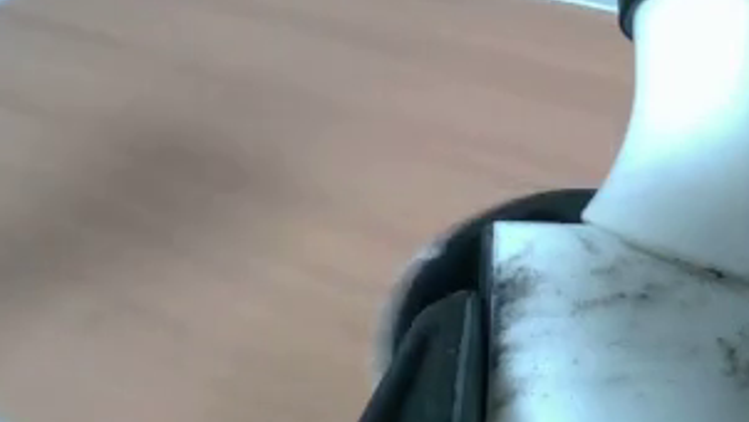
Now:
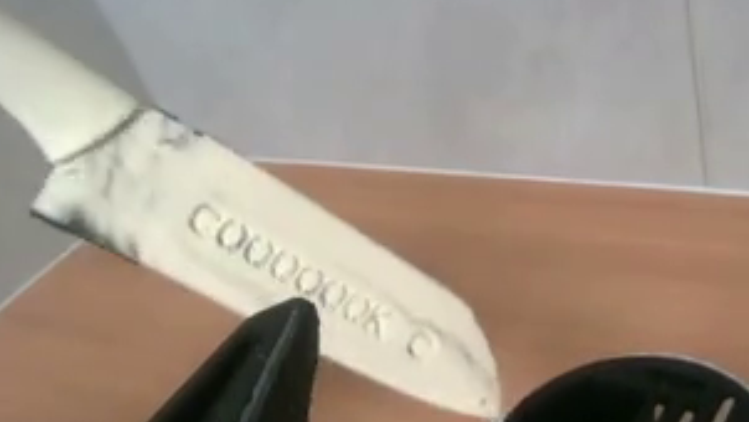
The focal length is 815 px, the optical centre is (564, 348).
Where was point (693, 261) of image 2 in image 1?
hidden
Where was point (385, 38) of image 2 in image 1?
out of view
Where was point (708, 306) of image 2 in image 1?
hidden
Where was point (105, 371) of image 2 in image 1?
[21, 149]
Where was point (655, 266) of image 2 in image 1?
hidden
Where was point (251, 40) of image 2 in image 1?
out of view
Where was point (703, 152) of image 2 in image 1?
out of view
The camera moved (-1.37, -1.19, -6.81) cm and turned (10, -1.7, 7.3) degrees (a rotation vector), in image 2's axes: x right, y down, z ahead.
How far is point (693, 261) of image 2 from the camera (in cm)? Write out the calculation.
Match in image 1: hidden, so can't triangulate
Depth ≈ 80.6 cm
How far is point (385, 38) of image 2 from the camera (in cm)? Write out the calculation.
Match in image 1: out of view, so can't triangulate
Depth ≈ 89.7 cm
